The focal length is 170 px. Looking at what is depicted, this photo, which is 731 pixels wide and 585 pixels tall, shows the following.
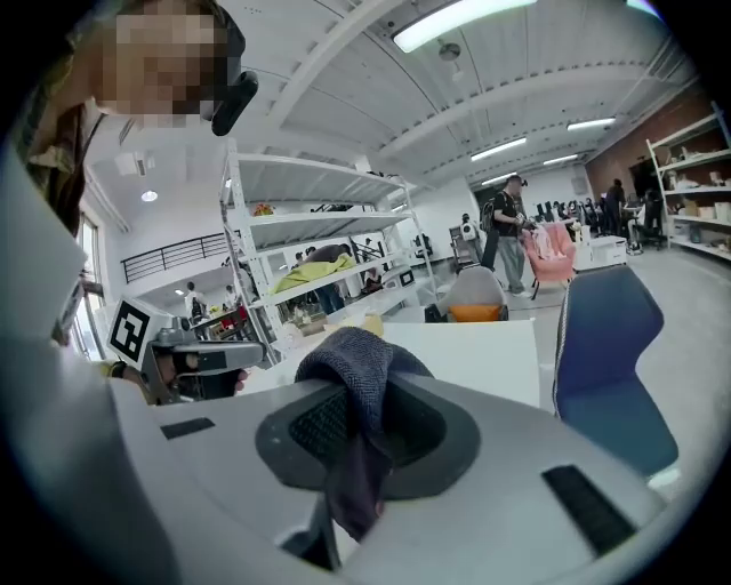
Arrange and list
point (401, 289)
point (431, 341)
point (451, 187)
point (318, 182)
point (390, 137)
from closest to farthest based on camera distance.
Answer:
point (431, 341), point (318, 182), point (401, 289), point (390, 137), point (451, 187)

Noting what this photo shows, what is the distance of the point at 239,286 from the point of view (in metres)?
1.143

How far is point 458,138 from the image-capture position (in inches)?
103.11

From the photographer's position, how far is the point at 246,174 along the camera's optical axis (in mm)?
878

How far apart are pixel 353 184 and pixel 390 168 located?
2.096 m

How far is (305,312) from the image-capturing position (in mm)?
1202

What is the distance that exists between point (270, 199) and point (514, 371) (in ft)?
6.227

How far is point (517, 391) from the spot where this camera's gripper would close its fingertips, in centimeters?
32.1

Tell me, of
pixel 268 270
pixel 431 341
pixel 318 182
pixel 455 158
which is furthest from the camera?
pixel 268 270

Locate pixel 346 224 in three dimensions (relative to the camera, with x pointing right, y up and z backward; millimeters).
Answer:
(-225, 595, -1565)

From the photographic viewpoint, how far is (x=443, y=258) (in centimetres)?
572.0

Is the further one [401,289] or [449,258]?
[449,258]

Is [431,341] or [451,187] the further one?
[451,187]

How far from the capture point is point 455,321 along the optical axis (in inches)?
44.57

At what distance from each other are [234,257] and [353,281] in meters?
3.192

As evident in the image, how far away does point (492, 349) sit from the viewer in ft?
1.161

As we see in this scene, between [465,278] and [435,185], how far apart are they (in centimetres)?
518.0

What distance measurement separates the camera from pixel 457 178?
15.022 ft

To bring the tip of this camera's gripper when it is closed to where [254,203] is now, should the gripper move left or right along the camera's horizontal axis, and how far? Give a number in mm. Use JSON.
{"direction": "left", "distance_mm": 1030}

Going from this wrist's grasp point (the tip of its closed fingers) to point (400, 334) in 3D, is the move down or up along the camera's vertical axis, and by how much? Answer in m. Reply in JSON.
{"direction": "down", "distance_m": 0.115}

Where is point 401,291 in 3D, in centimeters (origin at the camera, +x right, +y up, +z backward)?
(33.3, -4.6, -183.5)

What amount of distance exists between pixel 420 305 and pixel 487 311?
1.903 meters

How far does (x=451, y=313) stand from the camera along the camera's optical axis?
1.133 meters

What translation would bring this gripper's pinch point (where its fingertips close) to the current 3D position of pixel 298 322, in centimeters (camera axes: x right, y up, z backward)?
(-50.4, -19.8, -105.7)

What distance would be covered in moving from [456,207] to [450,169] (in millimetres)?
1336

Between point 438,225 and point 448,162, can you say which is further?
point 438,225

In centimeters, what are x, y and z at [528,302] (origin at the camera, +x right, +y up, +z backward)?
(199.7, -18.6, -173.3)
